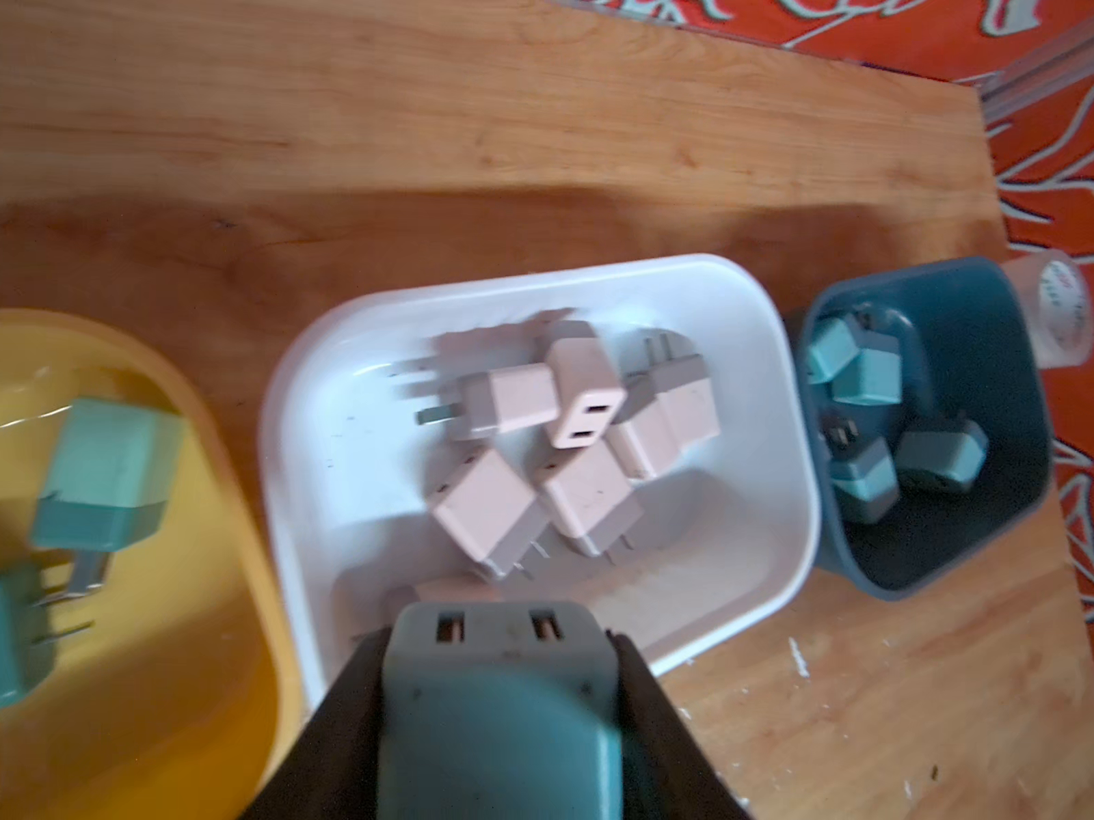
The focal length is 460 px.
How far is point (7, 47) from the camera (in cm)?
18.6
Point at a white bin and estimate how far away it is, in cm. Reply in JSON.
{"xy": [723, 539], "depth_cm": 26.1}
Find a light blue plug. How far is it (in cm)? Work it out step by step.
Location: (942, 448)
Edges: (940, 491), (942, 418)
Size in pixels = √((942 - 940)² + (491 - 418)²) = 73 px
True size ≈ 5.1 cm
Depth = focal length × true size / size in pixels = 460 × 5.1 / 73 = 32.1 cm
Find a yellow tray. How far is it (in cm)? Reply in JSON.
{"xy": [158, 724], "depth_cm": 17.9}
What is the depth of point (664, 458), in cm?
23.1
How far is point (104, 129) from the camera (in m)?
0.195
